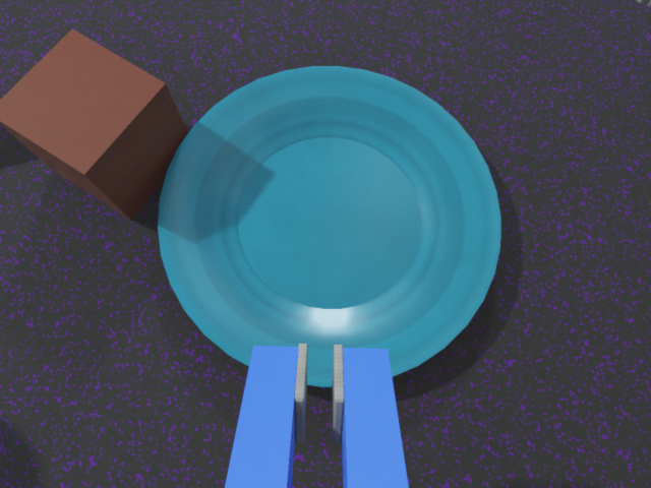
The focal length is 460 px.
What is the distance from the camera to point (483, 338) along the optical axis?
24.3 cm

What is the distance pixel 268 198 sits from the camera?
259 millimetres

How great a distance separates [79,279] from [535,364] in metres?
0.243

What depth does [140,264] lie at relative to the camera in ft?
0.816

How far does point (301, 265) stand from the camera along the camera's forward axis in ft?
0.812

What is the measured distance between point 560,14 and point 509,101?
3.22 inches

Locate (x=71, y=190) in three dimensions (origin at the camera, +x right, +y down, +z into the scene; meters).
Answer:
(-0.143, -0.030, 0.260)

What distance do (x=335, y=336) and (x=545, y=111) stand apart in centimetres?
19.3

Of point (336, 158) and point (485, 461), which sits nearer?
point (485, 461)

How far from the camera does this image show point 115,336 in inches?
9.32

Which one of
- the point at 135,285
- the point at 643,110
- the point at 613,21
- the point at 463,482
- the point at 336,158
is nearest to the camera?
the point at 463,482

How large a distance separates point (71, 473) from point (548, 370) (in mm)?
239

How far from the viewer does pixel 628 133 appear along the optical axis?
28.5 cm

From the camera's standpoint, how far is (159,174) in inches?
10.07

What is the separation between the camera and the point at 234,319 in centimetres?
22.8

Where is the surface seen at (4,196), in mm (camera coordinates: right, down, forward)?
(-179, -26, 258)

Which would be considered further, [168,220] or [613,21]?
[613,21]

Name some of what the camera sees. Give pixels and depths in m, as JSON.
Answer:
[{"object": "plate", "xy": [330, 220], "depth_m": 0.256}, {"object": "cube", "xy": [97, 122], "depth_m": 0.210}]
